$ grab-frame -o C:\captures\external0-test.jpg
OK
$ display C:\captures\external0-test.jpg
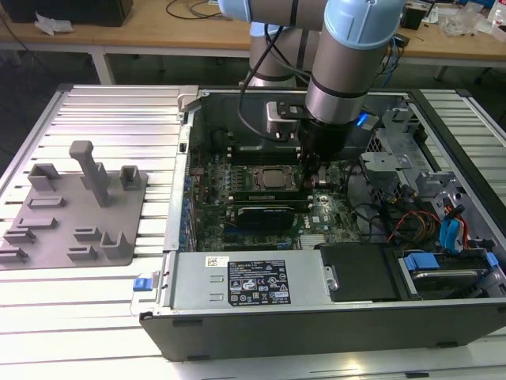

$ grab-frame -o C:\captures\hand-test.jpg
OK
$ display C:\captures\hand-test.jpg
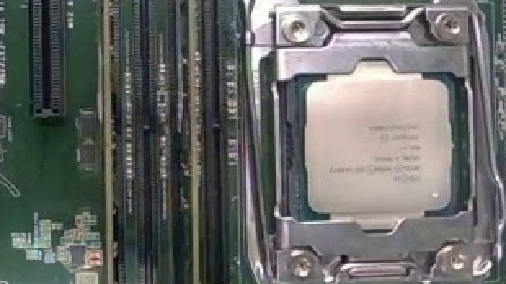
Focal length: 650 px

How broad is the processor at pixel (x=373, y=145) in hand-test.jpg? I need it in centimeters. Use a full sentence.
The real width of the processor at pixel (x=373, y=145) in hand-test.jpg is roughly 4.4 cm.

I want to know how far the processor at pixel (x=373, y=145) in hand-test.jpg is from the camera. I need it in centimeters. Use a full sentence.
As far as I can tell, the processor at pixel (x=373, y=145) in hand-test.jpg is 18.9 cm from the camera.

